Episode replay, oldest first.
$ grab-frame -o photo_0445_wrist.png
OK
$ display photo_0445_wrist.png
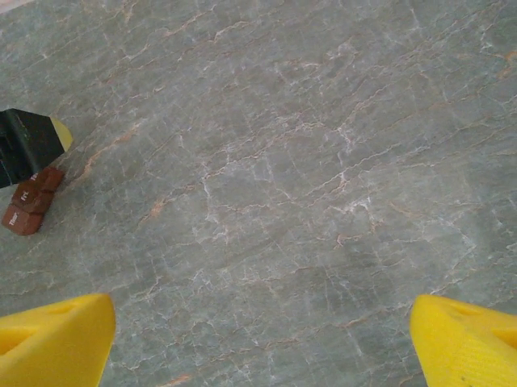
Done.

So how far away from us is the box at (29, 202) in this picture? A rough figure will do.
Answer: 36 cm
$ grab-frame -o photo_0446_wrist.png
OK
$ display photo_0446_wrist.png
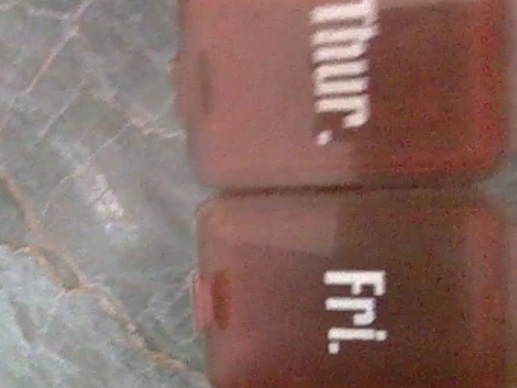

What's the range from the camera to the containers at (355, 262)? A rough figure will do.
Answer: 7 cm
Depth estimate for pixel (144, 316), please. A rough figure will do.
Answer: 11 cm
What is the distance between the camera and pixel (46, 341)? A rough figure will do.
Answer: 11 cm
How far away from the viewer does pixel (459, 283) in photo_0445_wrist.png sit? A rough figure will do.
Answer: 25 cm
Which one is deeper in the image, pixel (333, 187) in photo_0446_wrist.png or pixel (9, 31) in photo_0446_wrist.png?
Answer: Pixel (9, 31) in photo_0446_wrist.png
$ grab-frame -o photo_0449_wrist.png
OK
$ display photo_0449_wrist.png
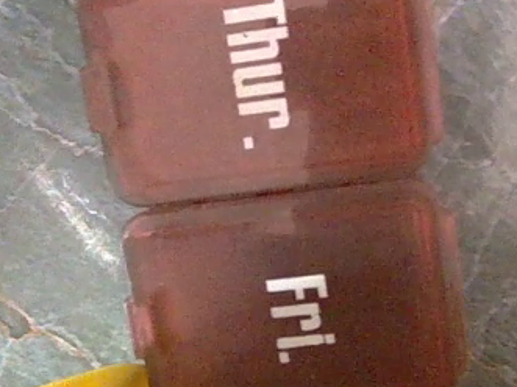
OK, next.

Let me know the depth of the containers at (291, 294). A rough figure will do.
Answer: 7 cm
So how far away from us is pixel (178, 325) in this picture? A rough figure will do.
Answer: 8 cm
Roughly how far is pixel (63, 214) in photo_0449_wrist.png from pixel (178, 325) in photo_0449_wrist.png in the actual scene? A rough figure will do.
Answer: 3 cm
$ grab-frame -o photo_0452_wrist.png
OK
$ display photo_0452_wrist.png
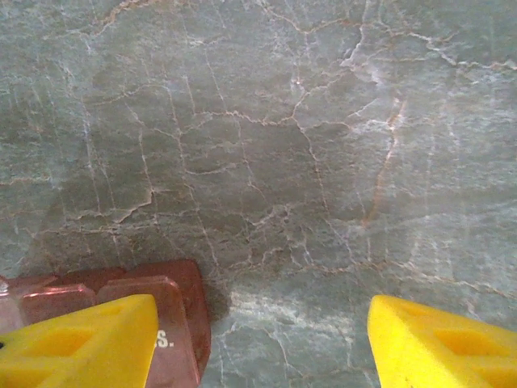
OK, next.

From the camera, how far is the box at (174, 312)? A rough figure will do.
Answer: 10 cm
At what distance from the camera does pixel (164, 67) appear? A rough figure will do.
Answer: 11 cm
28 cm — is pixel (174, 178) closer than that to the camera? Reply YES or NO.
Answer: YES
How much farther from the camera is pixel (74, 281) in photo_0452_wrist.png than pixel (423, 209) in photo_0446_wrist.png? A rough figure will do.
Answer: 4 cm
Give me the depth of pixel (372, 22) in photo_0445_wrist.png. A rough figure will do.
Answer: 31 cm
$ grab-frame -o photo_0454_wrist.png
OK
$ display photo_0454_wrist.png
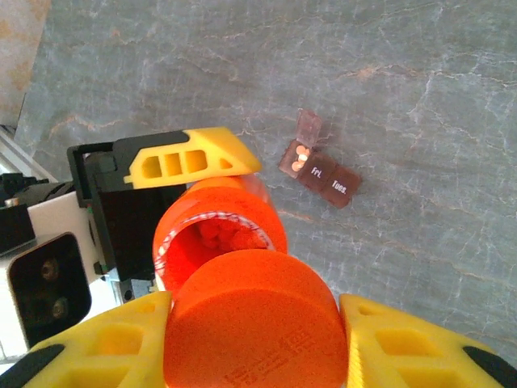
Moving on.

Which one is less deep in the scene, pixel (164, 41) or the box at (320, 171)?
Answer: The box at (320, 171)
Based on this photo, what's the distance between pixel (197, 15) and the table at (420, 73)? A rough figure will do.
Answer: 28 cm
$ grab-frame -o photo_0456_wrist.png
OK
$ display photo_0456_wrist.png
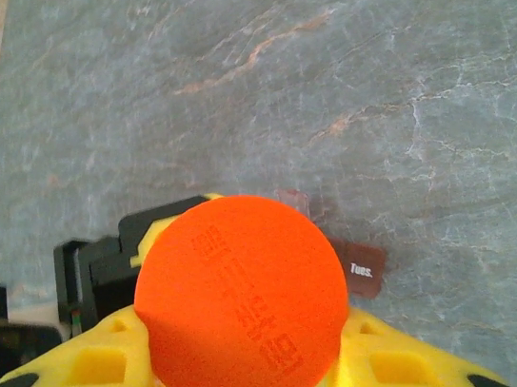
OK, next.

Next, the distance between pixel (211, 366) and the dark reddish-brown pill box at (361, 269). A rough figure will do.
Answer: 22 cm
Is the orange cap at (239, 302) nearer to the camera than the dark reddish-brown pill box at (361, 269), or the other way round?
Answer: The orange cap
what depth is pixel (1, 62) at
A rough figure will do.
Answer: 56 cm
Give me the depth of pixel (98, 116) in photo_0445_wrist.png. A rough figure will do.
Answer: 39 cm
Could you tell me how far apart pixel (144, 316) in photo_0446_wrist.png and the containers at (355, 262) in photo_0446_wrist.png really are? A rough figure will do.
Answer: 5 cm
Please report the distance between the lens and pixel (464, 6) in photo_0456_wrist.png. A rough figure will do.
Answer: 28 cm
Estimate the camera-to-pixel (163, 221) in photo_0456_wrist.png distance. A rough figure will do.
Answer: 15 cm
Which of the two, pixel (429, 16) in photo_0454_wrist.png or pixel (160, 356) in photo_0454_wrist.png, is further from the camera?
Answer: Pixel (429, 16) in photo_0454_wrist.png
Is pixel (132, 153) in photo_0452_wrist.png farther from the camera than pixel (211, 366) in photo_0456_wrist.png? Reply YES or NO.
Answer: YES
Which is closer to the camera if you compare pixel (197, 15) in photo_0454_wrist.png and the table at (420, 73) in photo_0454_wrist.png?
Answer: The table at (420, 73) in photo_0454_wrist.png
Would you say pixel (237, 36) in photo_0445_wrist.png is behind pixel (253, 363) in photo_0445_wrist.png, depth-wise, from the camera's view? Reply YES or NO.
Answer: YES
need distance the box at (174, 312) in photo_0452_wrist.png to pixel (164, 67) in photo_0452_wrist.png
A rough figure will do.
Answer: 8 cm
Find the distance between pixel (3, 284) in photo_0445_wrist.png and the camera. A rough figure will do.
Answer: 38 cm
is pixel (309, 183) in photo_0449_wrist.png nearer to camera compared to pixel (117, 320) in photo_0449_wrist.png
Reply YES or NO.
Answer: YES
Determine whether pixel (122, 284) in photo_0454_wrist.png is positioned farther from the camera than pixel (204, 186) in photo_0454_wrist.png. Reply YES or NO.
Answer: YES
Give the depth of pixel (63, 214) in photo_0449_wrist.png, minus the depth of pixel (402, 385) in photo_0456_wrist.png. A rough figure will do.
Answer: 4 cm
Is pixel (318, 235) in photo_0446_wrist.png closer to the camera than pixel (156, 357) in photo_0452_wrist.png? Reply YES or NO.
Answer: YES
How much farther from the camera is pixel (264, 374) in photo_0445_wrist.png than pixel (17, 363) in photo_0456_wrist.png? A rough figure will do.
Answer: 18 cm
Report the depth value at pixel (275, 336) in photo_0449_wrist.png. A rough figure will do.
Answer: 8 cm
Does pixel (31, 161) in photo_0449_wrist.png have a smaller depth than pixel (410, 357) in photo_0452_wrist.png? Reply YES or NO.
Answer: NO
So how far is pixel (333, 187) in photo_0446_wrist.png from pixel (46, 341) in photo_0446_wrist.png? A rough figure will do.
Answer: 7 cm
